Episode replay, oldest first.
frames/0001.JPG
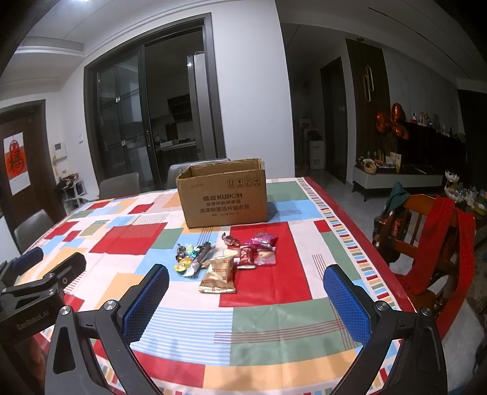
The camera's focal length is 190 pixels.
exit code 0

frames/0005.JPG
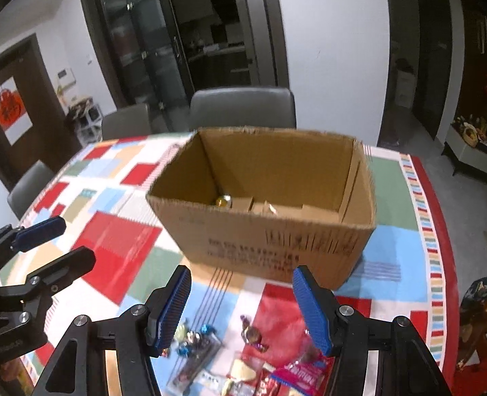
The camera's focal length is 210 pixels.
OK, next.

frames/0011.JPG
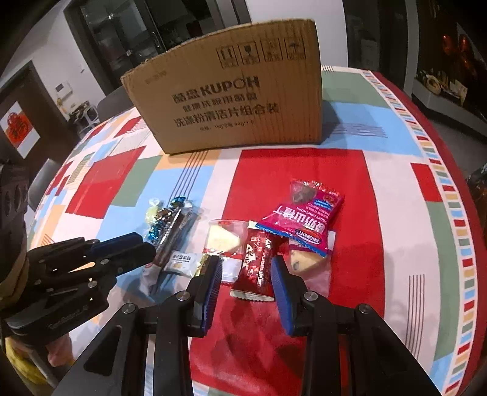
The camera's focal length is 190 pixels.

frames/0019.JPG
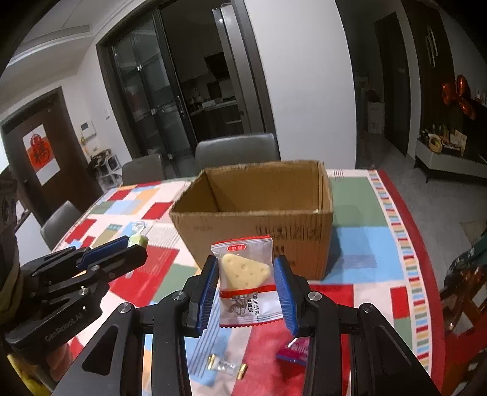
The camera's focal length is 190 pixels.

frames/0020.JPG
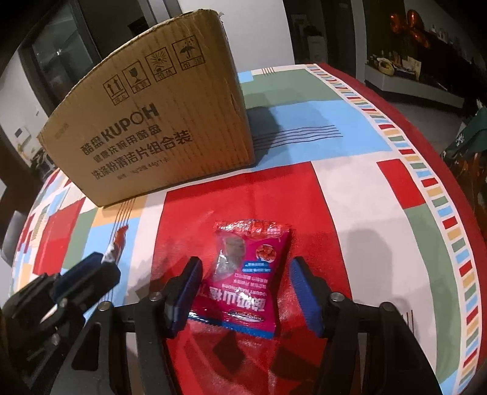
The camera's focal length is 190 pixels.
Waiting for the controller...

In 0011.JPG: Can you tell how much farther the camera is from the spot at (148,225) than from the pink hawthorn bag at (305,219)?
approximately 0.068 m
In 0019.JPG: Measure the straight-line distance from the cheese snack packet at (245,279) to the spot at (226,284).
approximately 0.014 m
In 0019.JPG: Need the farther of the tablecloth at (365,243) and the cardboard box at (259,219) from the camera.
the tablecloth
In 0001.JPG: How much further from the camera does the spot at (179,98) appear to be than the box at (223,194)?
approximately 2.603 m
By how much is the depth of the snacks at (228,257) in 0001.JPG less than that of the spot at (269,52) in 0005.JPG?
0.742 m
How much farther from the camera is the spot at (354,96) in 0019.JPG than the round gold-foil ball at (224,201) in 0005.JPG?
0.547 m
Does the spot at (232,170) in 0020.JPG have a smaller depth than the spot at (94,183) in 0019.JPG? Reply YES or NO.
YES
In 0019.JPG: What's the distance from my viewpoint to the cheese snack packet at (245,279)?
approximately 0.116 m
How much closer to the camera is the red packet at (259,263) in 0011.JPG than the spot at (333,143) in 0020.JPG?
0.044 m
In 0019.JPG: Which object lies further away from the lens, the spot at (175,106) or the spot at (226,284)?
the spot at (175,106)
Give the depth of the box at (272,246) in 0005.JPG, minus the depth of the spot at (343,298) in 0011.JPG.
0.080 m
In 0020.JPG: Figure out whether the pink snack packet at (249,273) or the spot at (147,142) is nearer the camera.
the pink snack packet at (249,273)
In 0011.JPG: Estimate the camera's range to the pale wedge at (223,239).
approximately 0.165 m
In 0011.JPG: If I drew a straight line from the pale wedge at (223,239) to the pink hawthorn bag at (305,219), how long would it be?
approximately 0.072 m
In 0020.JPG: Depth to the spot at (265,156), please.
approximately 0.191 m
